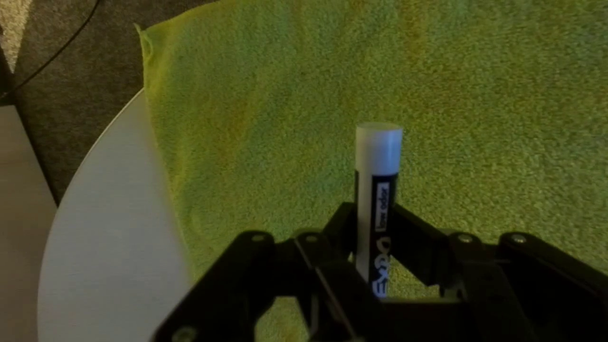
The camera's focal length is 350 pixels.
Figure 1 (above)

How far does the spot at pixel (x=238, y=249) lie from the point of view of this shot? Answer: Around 4.6 inches
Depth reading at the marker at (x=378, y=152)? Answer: Around 5.4 inches
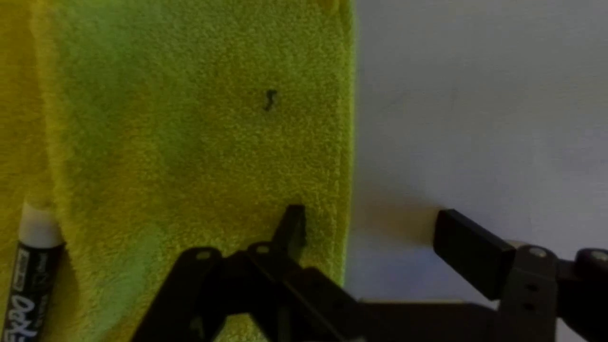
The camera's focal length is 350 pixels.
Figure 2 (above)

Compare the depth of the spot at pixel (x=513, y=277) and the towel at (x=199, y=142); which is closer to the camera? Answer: The spot at pixel (x=513, y=277)
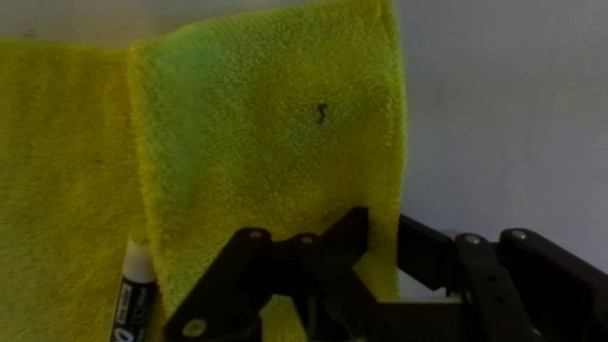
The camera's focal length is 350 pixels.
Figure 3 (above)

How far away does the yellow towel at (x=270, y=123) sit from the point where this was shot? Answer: Around 6.0 inches
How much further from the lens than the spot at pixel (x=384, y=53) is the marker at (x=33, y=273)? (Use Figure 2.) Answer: Around 1.0 inches
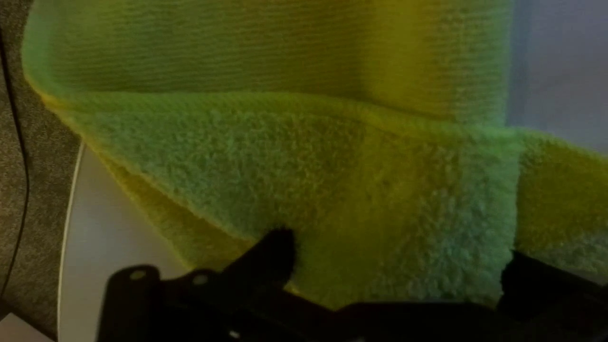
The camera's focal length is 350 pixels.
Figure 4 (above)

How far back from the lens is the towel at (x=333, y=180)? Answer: Around 4.7 inches
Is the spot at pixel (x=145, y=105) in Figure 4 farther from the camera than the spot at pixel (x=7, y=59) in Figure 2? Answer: No
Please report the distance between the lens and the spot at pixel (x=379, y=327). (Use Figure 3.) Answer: Around 3.0 inches
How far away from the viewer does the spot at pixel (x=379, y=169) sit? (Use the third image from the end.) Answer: Around 6.0 inches
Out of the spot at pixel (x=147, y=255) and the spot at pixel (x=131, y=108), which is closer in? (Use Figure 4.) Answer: The spot at pixel (x=131, y=108)
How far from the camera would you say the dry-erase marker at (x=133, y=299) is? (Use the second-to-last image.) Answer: Around 6.8 inches
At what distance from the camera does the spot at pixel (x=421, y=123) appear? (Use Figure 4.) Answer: Around 4.1 inches
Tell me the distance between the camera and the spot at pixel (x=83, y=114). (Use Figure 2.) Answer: Around 5.8 inches
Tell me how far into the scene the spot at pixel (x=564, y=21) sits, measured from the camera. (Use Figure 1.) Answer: Around 6.2 inches
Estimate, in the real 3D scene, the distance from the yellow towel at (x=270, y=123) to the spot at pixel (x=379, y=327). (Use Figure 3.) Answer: Around 3.9 inches
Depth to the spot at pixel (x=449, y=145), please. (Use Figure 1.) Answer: Around 7.6 inches
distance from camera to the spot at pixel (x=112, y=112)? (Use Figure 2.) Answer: Around 5.8 inches
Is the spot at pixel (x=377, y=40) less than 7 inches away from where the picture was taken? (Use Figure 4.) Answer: Yes
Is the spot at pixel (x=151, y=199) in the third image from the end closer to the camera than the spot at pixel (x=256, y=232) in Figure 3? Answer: No
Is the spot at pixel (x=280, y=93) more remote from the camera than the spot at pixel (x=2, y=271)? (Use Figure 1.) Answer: No
